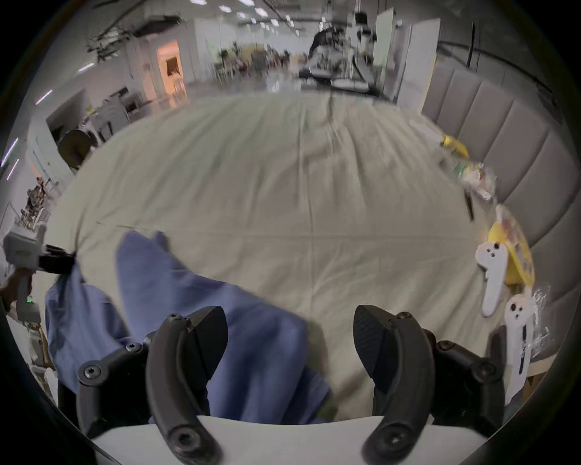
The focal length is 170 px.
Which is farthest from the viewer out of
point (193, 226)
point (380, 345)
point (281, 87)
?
point (281, 87)

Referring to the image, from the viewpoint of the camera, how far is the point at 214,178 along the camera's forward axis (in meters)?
0.254

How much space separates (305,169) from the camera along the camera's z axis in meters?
0.263

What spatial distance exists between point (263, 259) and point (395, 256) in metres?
0.157

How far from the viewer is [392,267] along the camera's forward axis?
0.176 metres

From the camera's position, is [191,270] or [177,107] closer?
[191,270]

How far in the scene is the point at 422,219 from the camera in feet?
0.705

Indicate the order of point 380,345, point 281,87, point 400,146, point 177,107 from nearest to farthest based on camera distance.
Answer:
point 380,345
point 400,146
point 177,107
point 281,87

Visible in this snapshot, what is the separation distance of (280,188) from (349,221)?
0.106 metres

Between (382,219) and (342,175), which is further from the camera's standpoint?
(342,175)

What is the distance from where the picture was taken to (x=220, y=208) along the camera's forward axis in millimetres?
220

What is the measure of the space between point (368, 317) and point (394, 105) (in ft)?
3.095

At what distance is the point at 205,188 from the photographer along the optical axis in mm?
240

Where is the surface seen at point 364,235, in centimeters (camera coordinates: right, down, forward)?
(9.0, 0.4, 19.9)

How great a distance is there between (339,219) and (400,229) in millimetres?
90

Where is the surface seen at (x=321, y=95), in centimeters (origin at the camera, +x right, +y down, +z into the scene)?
(12.6, -56.2, 55.0)

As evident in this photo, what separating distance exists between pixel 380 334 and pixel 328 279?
0.339 ft

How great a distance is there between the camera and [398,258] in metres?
0.182

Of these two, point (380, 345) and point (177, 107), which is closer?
point (380, 345)

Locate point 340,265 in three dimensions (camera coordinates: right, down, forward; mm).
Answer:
(54, 36, 179)

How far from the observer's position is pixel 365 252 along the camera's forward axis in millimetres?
188

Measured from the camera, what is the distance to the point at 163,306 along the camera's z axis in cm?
14.4

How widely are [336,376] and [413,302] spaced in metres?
0.116
